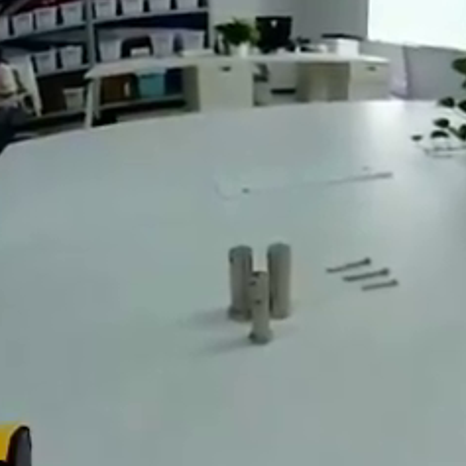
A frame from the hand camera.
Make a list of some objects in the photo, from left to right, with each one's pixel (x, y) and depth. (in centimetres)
1. white storage bin: [71, 12], 413.6 cm
2. white storage bin: [111, 48], 447.8 cm
3. white storage bin: [162, 44], 461.2 cm
4. white storage bin: [189, 40], 467.2 cm
5. white desk: [213, 81], 276.1 cm
6. green potted plant: [238, 36], 310.9 cm

